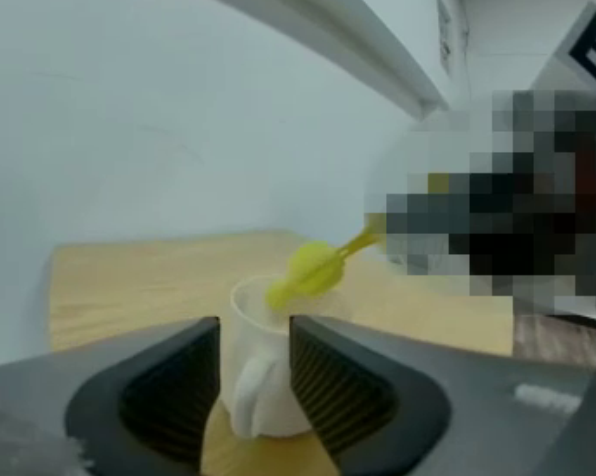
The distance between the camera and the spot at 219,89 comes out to 51.8cm.
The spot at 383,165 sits 125.5cm from the camera.
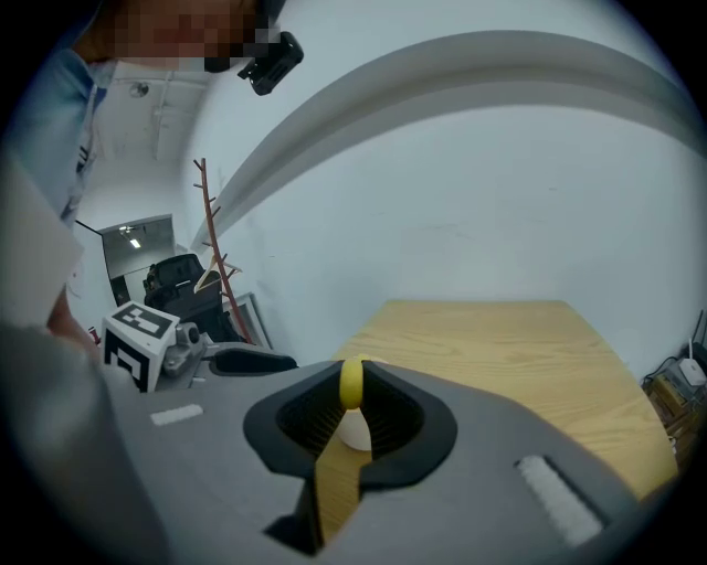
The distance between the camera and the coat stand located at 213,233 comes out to 78.9cm.
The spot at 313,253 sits 75.2cm from the camera.
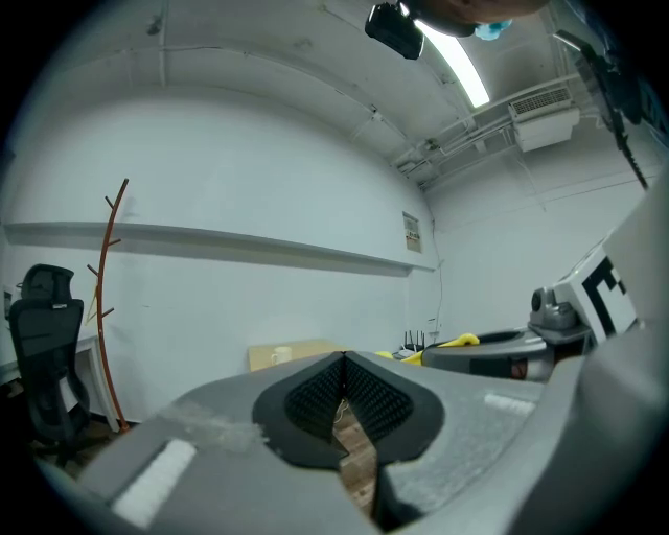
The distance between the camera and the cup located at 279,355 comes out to 65.2cm.
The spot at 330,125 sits 146.9cm from the camera.
